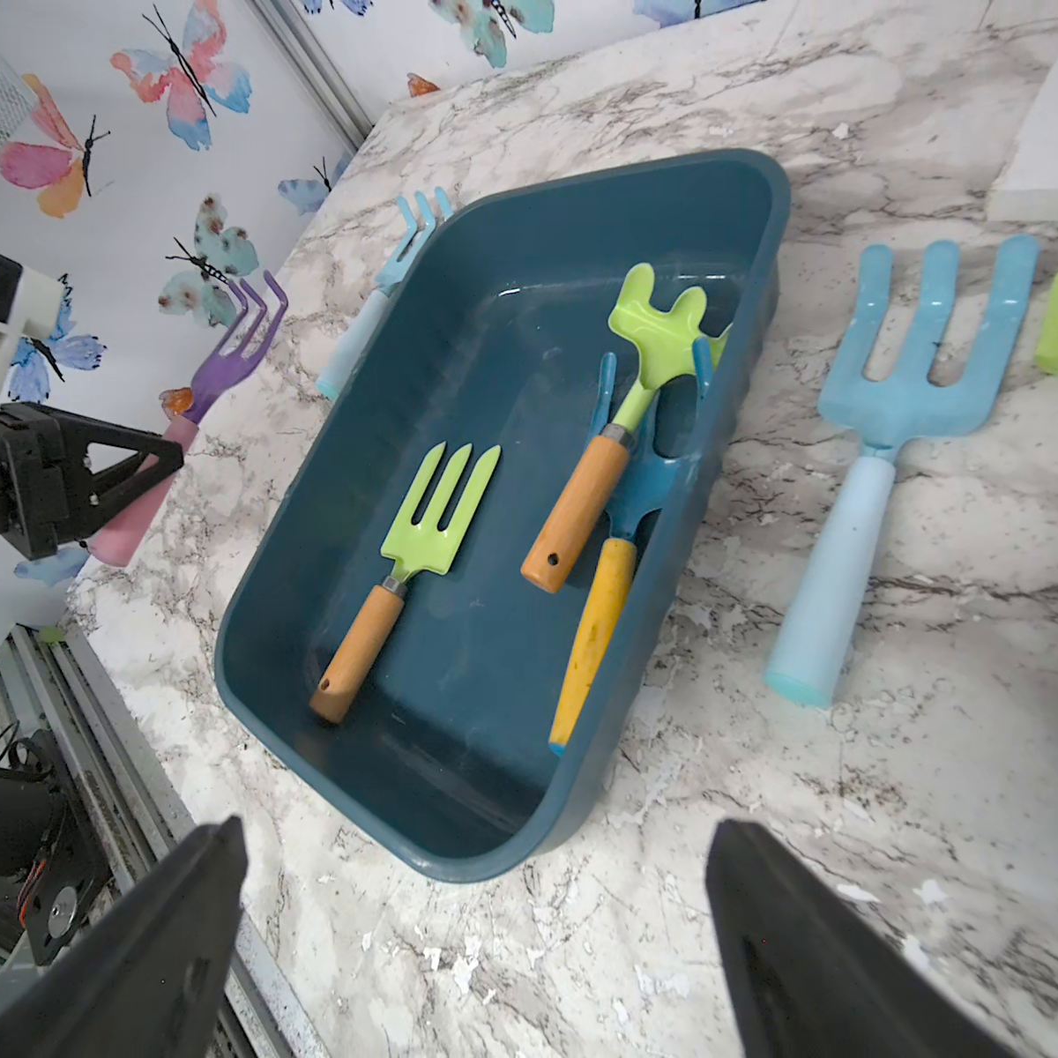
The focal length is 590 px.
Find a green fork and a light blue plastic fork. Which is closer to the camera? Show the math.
Green fork: at (422, 548), depth ≈ 38.3 cm
Light blue plastic fork: at (898, 409), depth ≈ 26.5 cm
Depths: 26.5 < 38.3
Answer: light blue plastic fork
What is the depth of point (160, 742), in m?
0.463
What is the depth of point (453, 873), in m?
0.216
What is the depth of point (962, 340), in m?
0.270
